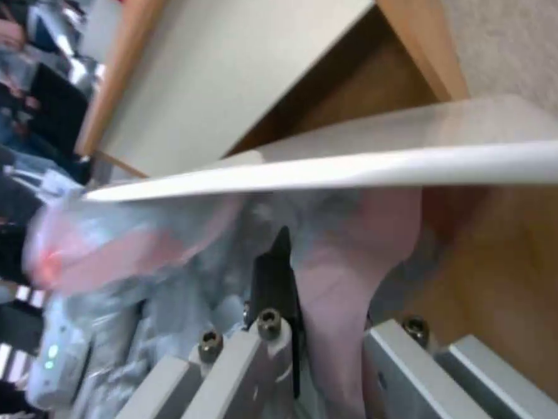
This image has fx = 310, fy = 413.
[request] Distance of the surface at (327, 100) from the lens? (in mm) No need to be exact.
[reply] 644
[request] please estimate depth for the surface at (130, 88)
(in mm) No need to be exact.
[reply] 361
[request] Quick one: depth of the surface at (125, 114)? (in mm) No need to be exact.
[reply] 388
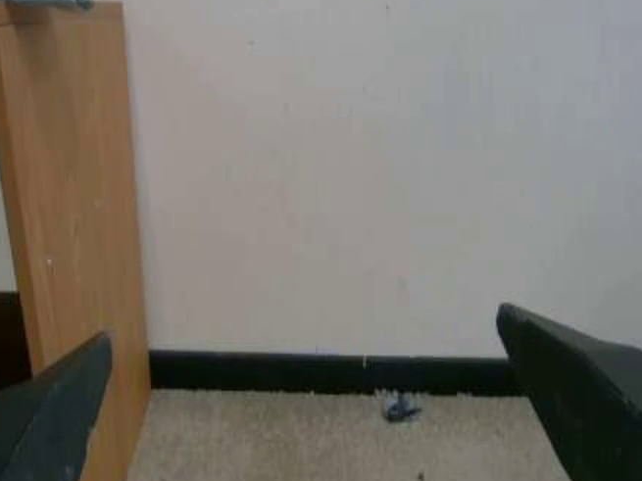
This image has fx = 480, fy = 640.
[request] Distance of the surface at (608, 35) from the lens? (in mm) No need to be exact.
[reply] 679
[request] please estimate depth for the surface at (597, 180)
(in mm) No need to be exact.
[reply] 736
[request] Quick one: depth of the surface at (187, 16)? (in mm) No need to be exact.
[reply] 621
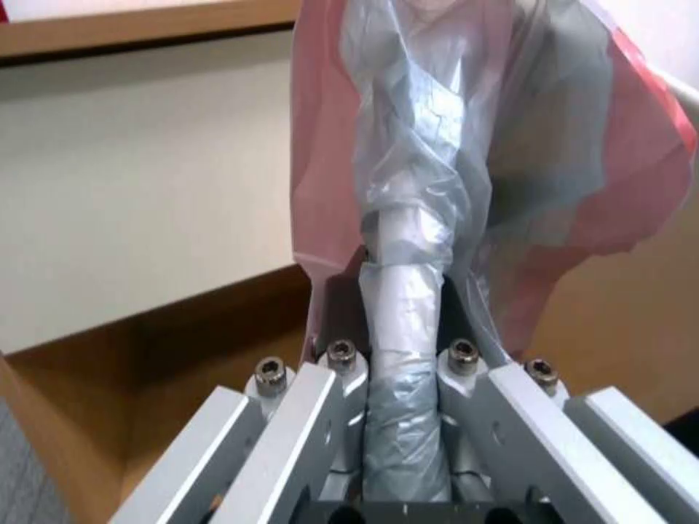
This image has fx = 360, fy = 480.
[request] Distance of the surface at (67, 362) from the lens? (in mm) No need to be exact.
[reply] 352
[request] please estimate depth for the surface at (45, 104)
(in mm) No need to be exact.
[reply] 210
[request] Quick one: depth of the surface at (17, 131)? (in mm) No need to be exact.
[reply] 209
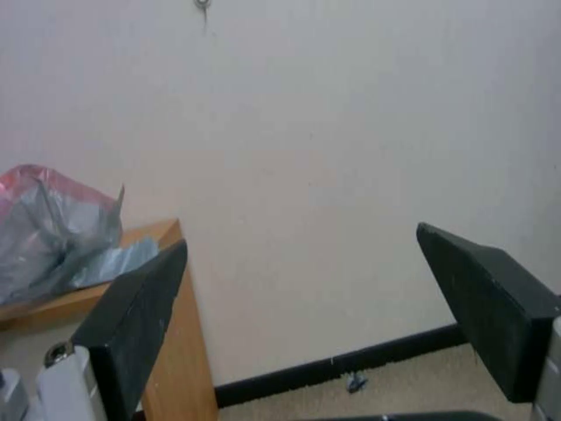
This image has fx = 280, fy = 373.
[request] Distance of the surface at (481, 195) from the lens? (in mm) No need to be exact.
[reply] 778
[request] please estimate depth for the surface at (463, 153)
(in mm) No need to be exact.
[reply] 752
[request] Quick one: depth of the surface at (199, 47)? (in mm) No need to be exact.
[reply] 659
